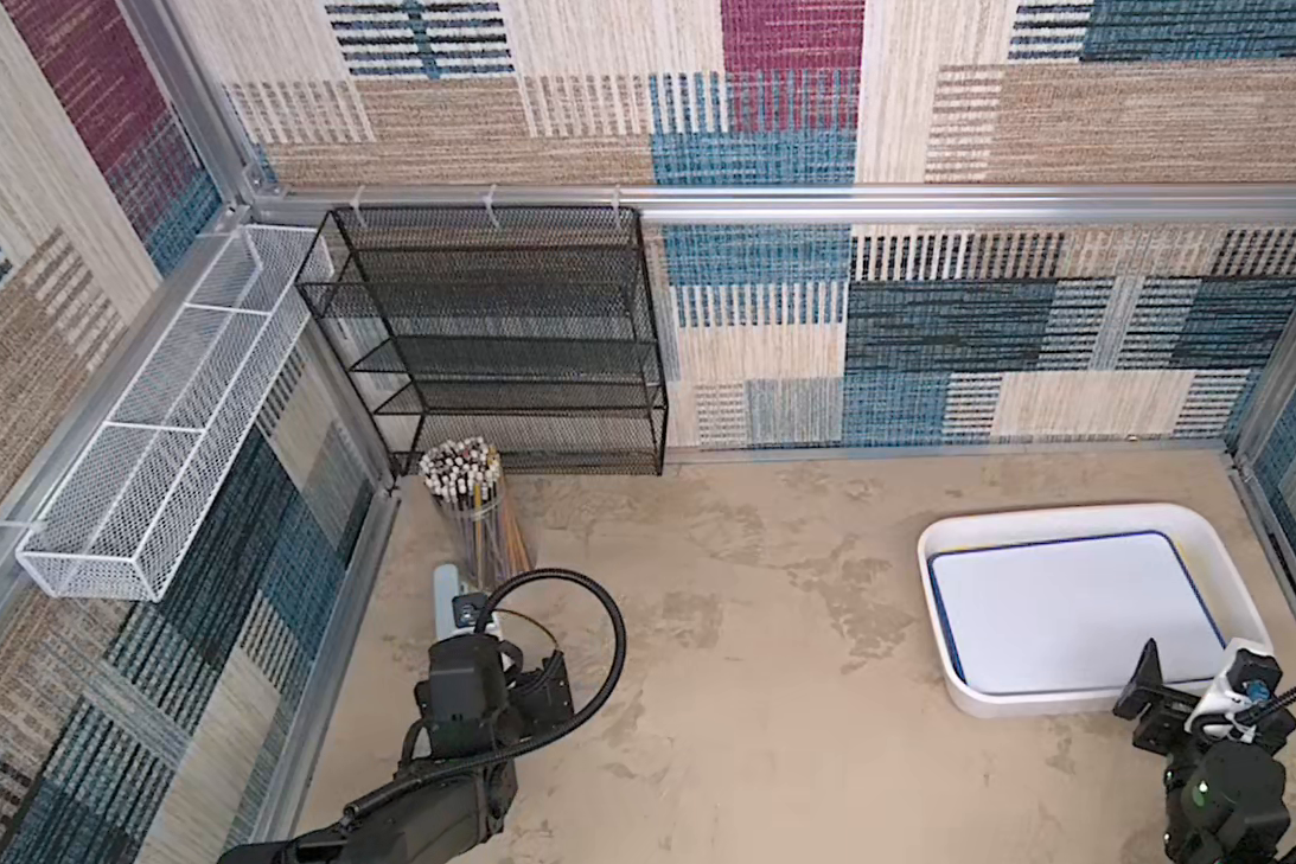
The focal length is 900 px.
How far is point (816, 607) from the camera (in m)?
1.078
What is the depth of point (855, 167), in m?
0.955
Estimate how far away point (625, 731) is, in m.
0.978
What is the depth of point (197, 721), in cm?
87.6
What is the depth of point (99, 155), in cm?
75.9
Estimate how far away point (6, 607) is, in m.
0.627
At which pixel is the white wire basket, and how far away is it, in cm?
(116, 526), 71.4 cm
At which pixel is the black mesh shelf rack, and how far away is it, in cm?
(530, 333), 111.5 cm
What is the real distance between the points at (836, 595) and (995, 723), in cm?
24.5
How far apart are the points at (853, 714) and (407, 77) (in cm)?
77.7
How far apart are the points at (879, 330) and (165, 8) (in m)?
0.776
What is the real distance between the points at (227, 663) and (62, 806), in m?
0.222
